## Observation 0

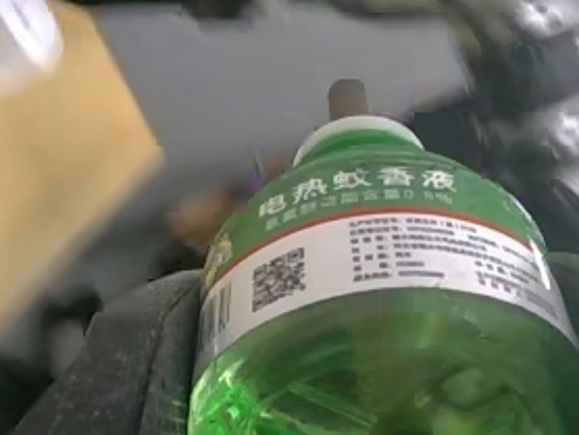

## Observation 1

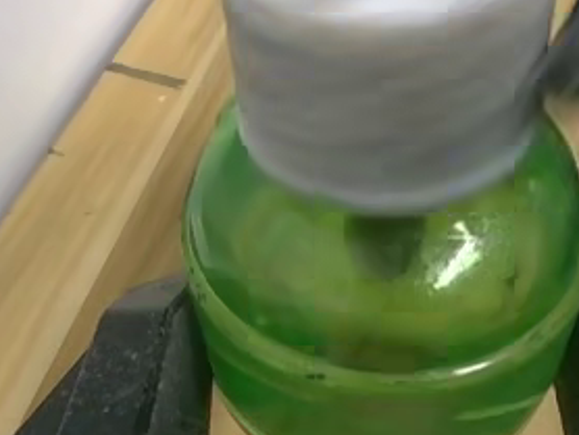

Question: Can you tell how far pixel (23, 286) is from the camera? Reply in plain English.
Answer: Maybe 32.3 centimeters.

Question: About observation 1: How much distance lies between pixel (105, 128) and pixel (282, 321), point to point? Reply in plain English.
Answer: Roughly 33.6 centimeters.

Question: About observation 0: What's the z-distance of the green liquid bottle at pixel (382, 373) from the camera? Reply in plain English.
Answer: 8.0 centimeters or so.

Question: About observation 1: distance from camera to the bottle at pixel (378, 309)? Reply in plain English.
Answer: Approximately 7.4 centimeters.

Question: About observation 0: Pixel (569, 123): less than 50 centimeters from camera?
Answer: Yes.

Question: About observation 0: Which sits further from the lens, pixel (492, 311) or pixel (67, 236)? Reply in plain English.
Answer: I'd go with pixel (67, 236).

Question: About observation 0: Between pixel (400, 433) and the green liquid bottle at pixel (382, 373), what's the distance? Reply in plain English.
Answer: Estimated: 0.9 centimeters.

